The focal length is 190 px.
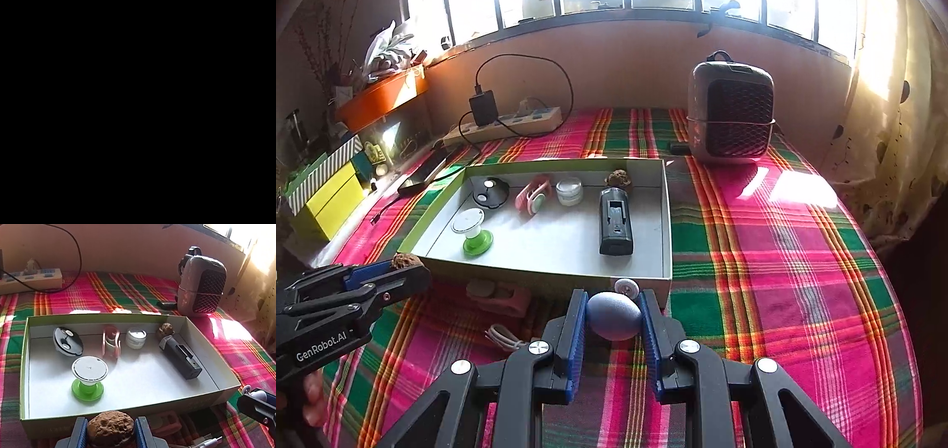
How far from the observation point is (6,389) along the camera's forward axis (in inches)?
6.41

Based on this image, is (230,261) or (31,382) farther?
(230,261)

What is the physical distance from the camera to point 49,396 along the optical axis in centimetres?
16.9

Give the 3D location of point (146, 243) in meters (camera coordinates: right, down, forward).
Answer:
(0.031, -0.273, 0.520)

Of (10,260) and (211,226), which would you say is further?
(211,226)

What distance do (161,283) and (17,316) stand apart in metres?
0.41

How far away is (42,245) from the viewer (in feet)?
1.37

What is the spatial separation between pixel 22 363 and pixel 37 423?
0.211 feet

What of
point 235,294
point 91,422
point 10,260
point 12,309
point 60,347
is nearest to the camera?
point 91,422

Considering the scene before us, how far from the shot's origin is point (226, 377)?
0.23 meters

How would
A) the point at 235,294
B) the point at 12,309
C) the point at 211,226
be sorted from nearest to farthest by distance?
the point at 12,309, the point at 211,226, the point at 235,294

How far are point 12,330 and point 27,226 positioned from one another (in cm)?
31.6

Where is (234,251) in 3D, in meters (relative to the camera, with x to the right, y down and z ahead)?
(0.381, -0.346, 0.638)

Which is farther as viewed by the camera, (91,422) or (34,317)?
(34,317)

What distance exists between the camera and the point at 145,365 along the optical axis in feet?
0.81

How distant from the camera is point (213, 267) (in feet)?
1.15

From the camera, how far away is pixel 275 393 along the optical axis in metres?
0.28

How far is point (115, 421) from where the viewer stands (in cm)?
10.0

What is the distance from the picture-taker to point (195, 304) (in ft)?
1.23

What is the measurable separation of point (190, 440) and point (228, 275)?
2.339ft

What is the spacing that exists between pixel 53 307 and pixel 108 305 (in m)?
0.10

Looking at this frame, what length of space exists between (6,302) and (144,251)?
15.62 inches

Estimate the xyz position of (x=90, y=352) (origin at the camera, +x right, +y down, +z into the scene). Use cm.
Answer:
(-5.9, 2.0, 23.8)
